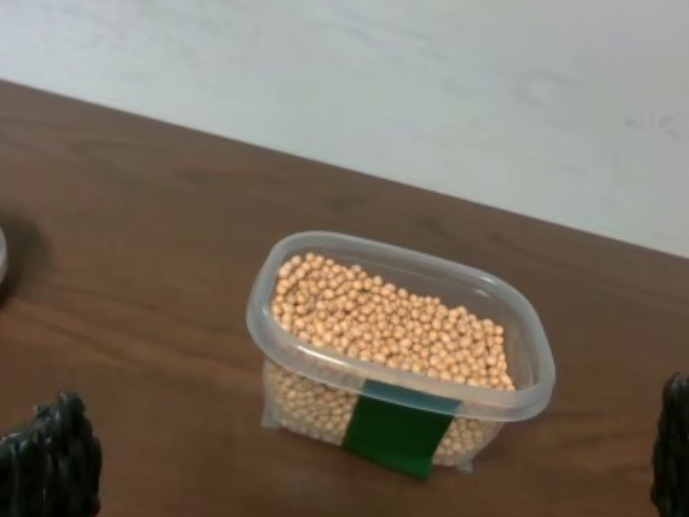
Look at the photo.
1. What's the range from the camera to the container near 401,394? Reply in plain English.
Its depth is about 0.254 m.
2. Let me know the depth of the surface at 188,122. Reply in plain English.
0.603 m or so.
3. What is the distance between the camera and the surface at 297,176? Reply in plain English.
Roughly 0.572 m from the viewpoint.
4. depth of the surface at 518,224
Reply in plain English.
Roughly 0.612 m.
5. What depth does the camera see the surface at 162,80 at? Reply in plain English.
Looks like 0.582 m.
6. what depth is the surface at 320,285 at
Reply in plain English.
That's 0.314 m.
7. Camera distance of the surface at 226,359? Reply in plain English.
I'd estimate 0.336 m.
